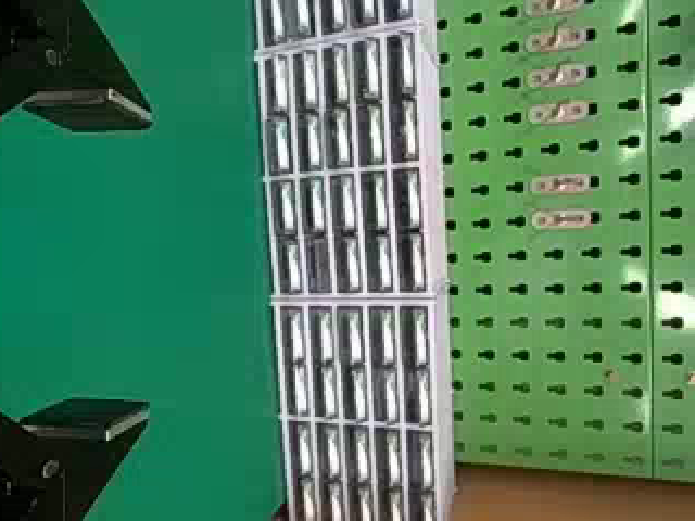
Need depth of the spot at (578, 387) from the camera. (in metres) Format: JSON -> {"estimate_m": 0.666}
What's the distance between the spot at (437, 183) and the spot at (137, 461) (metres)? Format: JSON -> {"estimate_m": 0.487}
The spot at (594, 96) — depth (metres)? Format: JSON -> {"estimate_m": 0.630}
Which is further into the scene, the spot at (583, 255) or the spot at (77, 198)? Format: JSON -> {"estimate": "spot at (583, 255)"}
